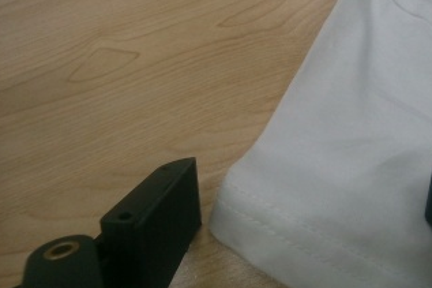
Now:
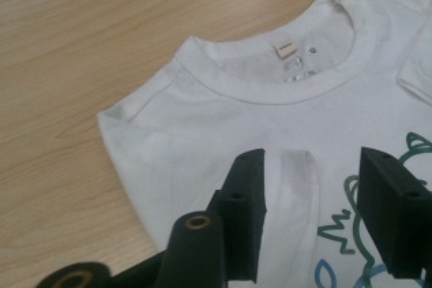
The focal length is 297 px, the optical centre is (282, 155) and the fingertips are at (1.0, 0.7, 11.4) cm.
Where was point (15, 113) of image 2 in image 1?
out of view
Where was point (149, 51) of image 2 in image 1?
out of view
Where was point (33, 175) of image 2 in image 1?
[194, 67]
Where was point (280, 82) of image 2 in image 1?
out of view
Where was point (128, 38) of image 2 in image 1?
out of view
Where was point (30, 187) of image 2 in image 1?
[192, 81]
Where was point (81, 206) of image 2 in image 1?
[256, 108]
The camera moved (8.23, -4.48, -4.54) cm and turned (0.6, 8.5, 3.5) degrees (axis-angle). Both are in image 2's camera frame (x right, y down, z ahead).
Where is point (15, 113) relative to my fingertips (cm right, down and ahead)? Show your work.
Same point in image 1: out of view, so can't triangulate
Estimated depth ≈ 17.8 cm
Right of the camera ≈ -16.2 cm
Down from the camera ≈ -2.5 cm
From the fingertips = (right, down, depth) - fingertips = (-16.2, -2.5, 17.8) - (1.0, 0.7, 11.4) = (-17.2, -3.2, 6.4) cm
Between the fingers? no
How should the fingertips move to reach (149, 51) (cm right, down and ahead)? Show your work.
Same point in image 1: out of view, so can't triangulate
Estimated depth ≈ 20.6 cm
Right of the camera = (x - centre x) · depth / focal length = (149 - 282) · 20.6 / 297 = -9.2 cm
Down from the camera = (y - centre y) · depth / focal length = (51 - 155) · 20.6 / 297 = -7.2 cm
From the fingertips = (right, down, depth) - fingertips = (-9.2, -7.2, 20.6) - (1.0, 0.7, 11.4) = (-10.2, -7.9, 9.2) cm
Between the fingers? no
